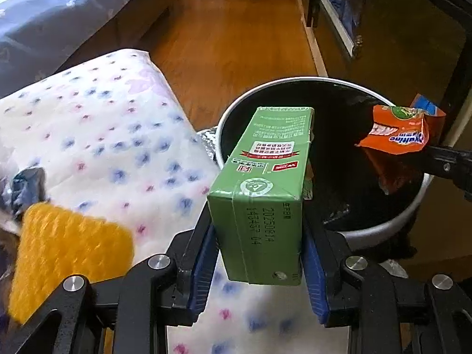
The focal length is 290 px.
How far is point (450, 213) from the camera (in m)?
0.426
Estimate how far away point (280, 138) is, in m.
0.126
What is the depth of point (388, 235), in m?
0.203
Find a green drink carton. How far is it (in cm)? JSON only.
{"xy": [256, 196], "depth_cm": 9.1}
